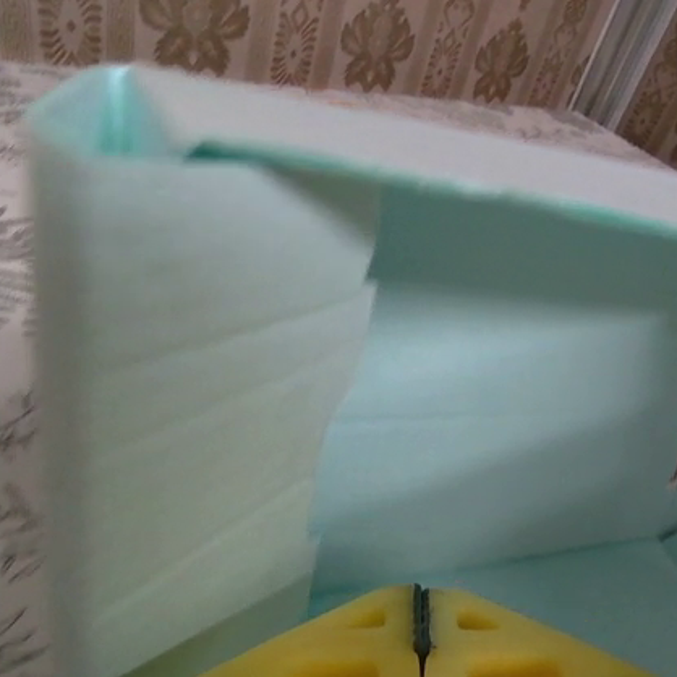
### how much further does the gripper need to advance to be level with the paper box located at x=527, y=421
2.1 inches.

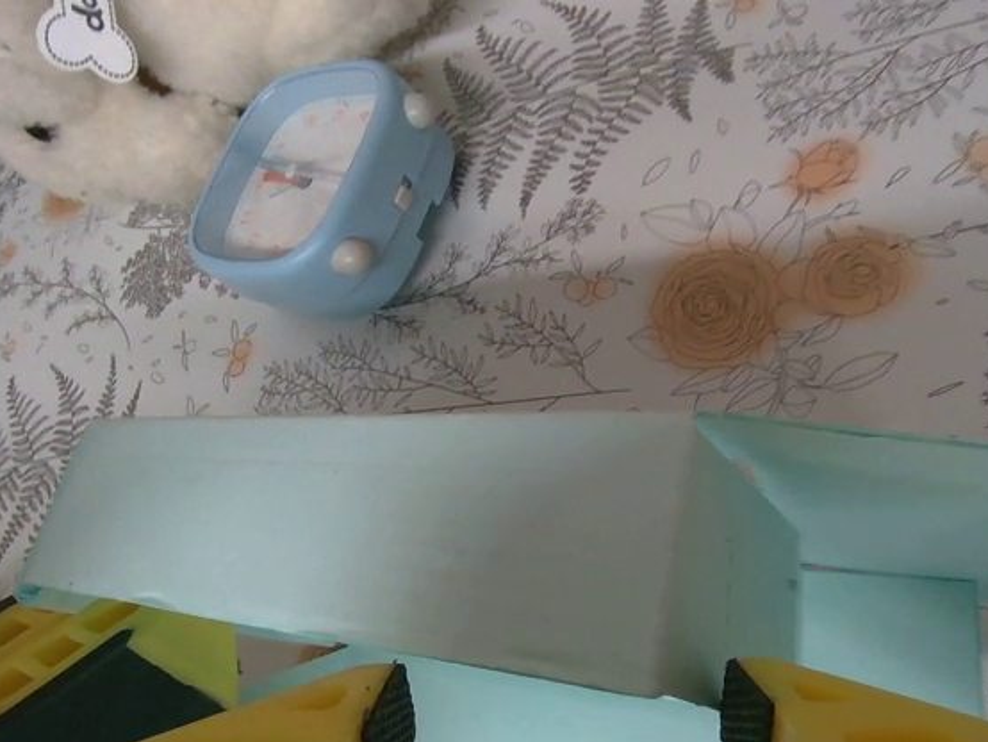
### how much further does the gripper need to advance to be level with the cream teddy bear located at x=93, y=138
9.7 inches.

